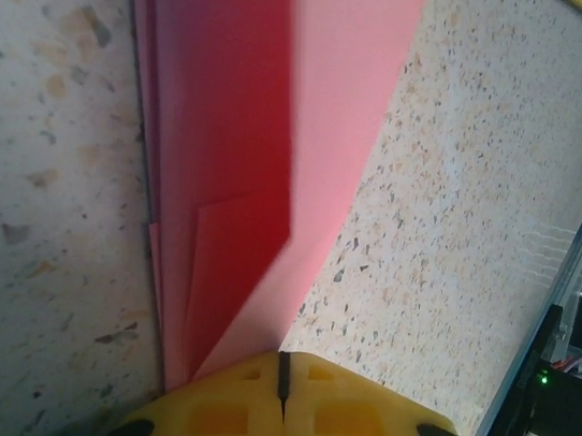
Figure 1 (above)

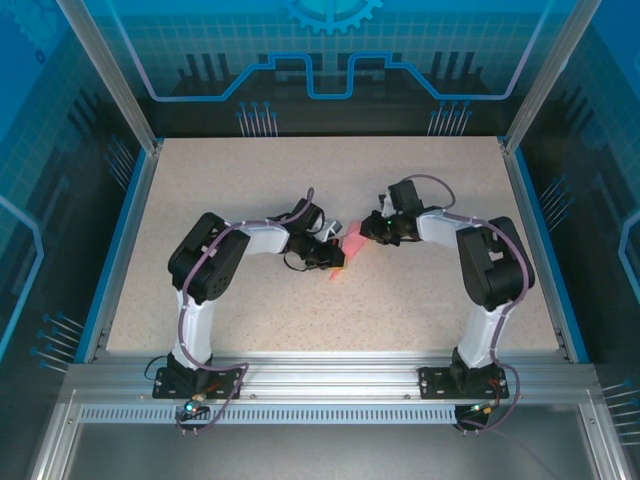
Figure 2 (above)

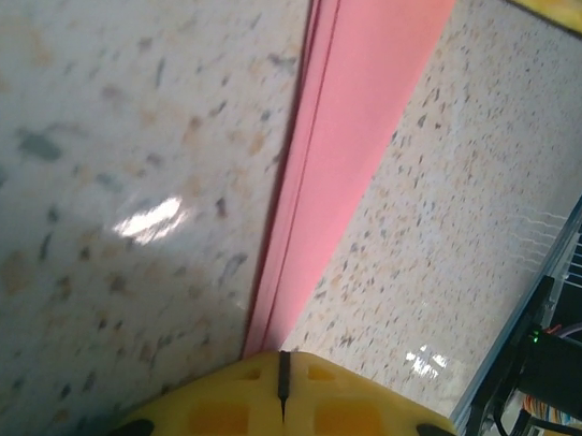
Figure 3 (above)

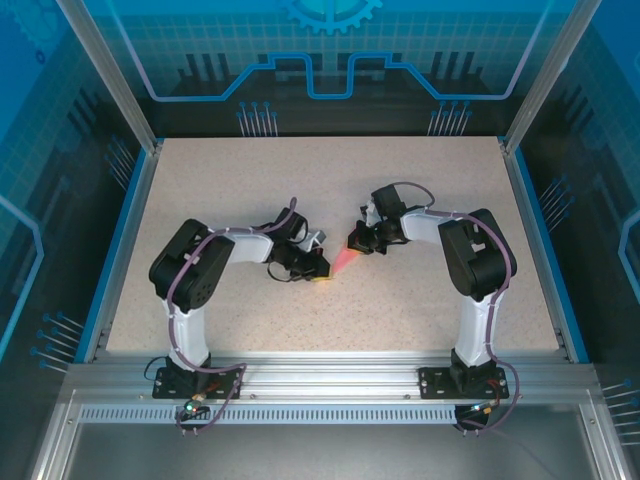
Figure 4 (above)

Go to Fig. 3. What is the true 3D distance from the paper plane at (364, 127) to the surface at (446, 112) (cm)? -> roughly 5 cm
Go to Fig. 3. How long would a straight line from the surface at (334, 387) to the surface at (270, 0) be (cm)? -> roughly 6 cm
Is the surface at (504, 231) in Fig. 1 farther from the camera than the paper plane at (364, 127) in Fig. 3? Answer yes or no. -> yes
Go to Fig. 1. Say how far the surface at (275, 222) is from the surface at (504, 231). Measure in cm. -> roughly 19 cm
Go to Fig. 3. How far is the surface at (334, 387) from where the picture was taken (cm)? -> roughly 7 cm
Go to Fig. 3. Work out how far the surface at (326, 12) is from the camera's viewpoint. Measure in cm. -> roughly 7 cm
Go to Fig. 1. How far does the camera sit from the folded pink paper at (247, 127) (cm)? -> roughly 6 cm
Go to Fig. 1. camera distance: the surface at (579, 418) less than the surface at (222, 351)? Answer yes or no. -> no
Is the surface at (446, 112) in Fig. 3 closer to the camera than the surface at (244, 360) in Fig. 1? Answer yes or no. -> no
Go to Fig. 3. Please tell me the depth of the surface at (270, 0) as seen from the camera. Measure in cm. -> roughly 6 cm
